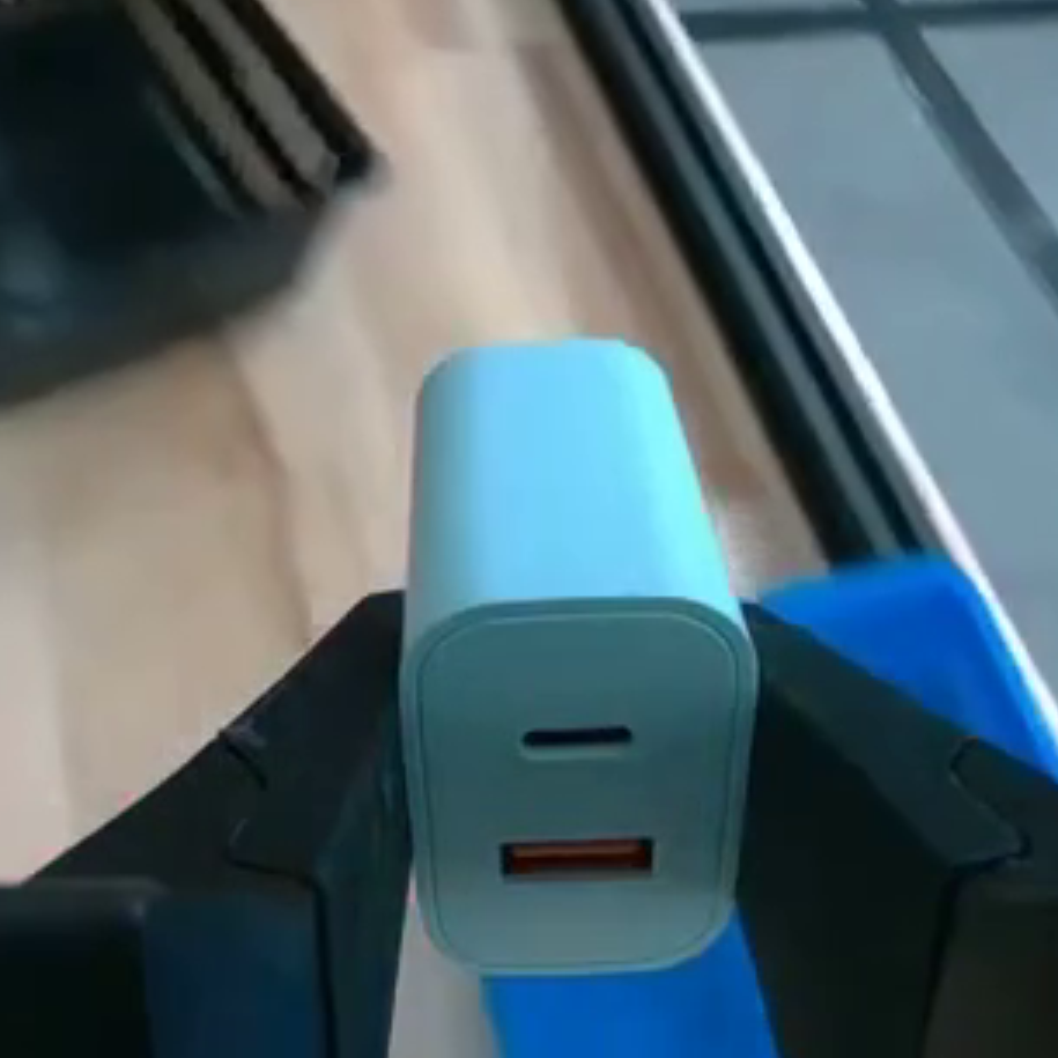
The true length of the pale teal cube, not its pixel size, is 5.7 cm.
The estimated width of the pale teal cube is 2.5 cm.
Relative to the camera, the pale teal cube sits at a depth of 8.1 cm.
